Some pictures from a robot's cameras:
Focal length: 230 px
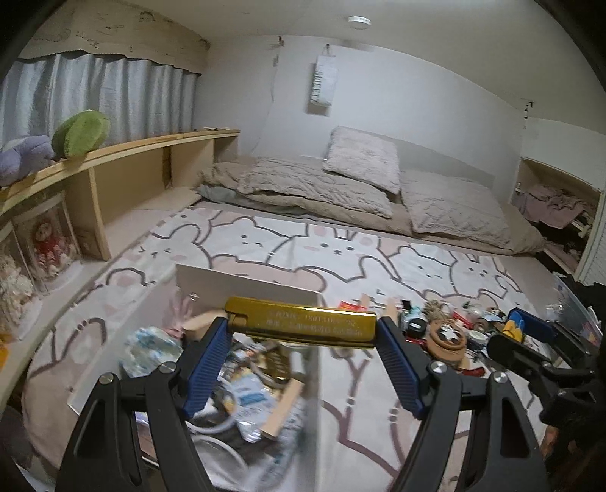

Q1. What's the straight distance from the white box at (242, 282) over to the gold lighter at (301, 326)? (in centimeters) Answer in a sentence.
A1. I'd say 28.7 cm.

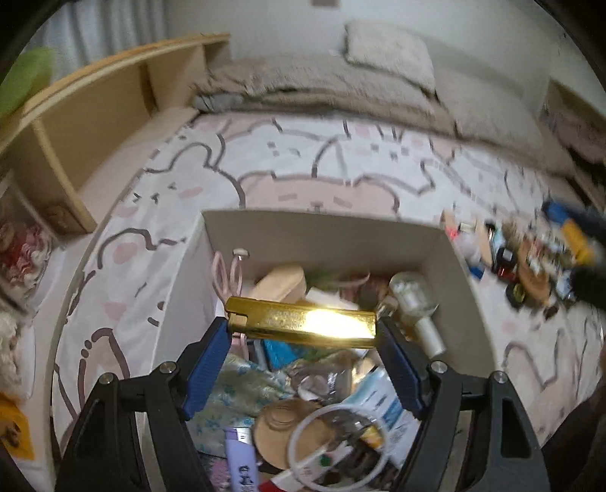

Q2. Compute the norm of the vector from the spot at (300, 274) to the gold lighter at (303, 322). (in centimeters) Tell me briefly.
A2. Best guess: 14.8 cm.

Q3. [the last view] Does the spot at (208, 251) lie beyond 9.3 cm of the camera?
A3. yes

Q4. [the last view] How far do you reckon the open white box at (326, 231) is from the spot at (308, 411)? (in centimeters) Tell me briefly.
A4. ~16.8 cm

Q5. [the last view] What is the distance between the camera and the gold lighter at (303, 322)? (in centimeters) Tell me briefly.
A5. Roughly 11.2 cm from the viewpoint.

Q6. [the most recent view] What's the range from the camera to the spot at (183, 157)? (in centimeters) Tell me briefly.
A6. Around 46.7 cm.

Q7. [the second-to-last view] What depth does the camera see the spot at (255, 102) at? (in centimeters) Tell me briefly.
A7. About 110.7 cm.

